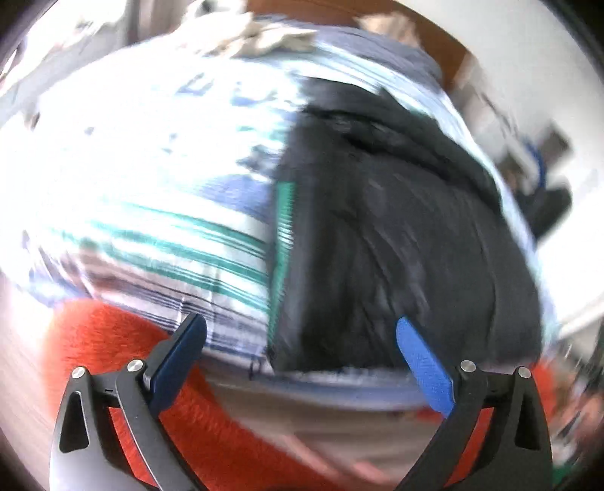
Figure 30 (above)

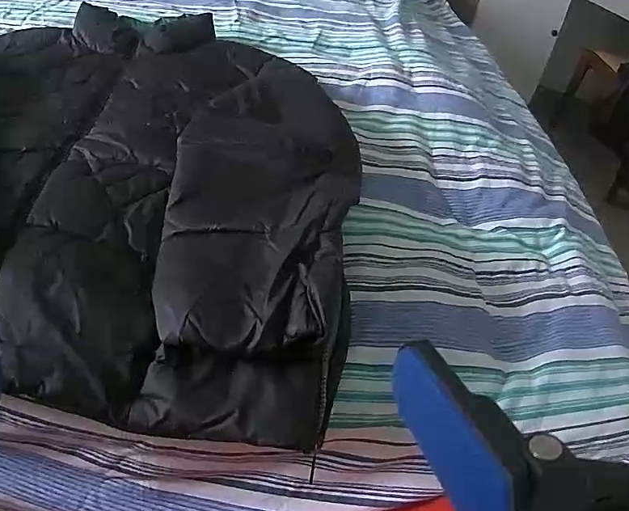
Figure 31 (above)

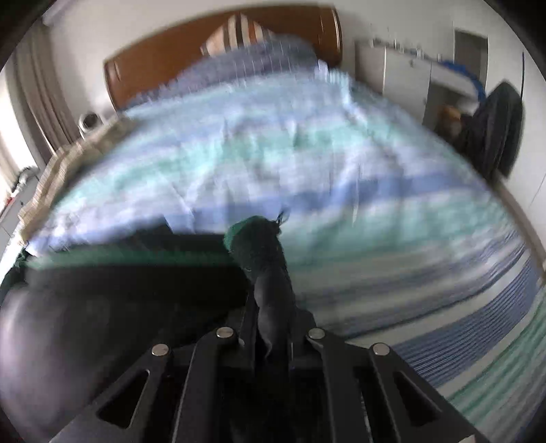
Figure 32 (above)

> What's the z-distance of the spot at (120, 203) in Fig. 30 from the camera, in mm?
145
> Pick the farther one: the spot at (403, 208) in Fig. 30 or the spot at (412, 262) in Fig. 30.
spot at (403, 208) in Fig. 30
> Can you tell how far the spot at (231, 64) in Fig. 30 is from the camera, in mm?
363
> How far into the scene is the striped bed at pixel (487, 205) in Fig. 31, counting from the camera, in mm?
575
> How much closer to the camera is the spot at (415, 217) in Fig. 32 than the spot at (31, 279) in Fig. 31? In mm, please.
100
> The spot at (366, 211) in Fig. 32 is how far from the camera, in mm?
209
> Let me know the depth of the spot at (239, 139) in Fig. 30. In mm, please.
240
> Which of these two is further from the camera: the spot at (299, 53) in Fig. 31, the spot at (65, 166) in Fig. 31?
spot at (299, 53) in Fig. 31
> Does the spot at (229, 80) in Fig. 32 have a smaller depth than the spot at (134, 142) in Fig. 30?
nope
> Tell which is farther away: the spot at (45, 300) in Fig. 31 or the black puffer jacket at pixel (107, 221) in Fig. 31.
black puffer jacket at pixel (107, 221) in Fig. 31
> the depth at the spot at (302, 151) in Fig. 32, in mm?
307
